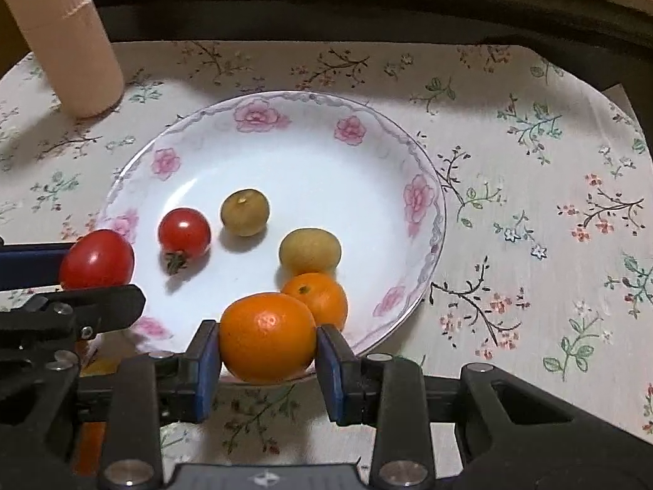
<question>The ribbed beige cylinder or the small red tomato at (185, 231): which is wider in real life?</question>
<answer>the ribbed beige cylinder</answer>
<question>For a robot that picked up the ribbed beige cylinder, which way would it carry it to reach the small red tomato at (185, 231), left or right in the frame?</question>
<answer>right</answer>
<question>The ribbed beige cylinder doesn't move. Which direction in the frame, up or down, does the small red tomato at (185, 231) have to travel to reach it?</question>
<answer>up</answer>
